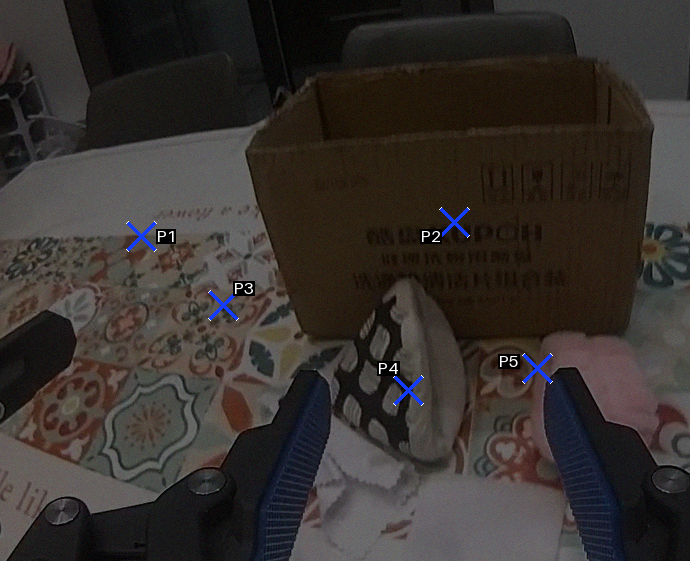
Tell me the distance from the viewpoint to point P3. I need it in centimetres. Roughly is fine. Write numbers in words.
forty-five centimetres
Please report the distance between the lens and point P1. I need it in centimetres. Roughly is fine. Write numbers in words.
fifty-eight centimetres
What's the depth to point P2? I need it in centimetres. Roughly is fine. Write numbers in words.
twenty-nine centimetres
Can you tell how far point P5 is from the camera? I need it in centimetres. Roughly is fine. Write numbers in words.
twenty-nine centimetres
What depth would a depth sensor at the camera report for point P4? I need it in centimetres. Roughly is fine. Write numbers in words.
twenty-seven centimetres
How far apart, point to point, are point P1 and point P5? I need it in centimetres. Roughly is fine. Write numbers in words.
forty-seven centimetres
